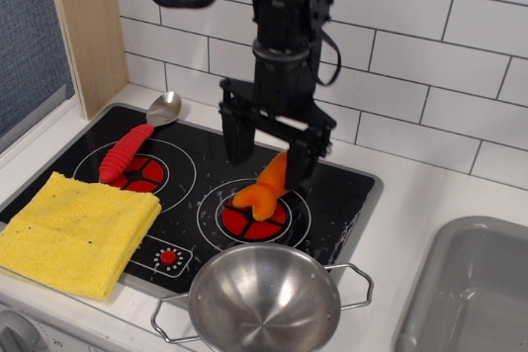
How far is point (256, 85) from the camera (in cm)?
43.8
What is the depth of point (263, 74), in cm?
42.8
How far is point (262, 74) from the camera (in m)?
0.429
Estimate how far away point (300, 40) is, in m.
0.408
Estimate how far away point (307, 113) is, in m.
0.436
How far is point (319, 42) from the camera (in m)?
0.432
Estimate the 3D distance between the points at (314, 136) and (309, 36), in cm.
7.1
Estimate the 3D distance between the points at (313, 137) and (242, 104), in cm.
7.0
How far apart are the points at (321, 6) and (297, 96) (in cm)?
6.7
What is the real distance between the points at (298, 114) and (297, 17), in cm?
7.1
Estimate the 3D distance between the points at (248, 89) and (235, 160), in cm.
6.4
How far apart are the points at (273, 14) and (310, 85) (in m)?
0.075
